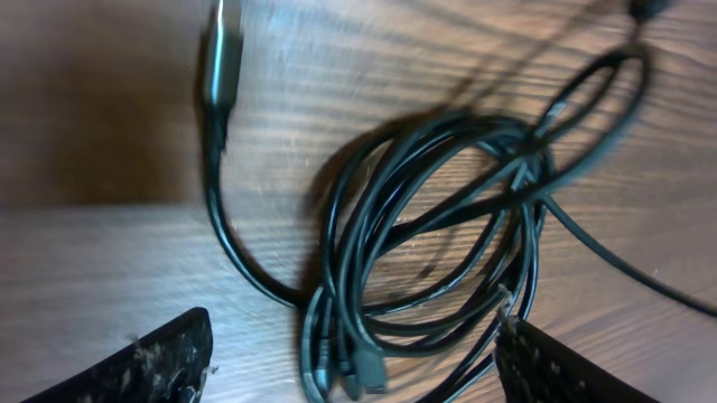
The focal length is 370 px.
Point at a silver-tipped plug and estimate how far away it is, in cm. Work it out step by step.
Pixel: (222, 56)
Edges: (206, 54), (240, 57)
Span in pixels = sqrt((240 - 206)^2 + (57 - 54)^2) = 34 px
Real span: about 1.0 cm
Distance from the camera = focal length * real span / span in pixels = 370 * 1.0 / 34 = 10.9 cm
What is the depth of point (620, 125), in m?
0.191
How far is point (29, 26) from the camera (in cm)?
9.3
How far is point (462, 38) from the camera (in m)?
0.140
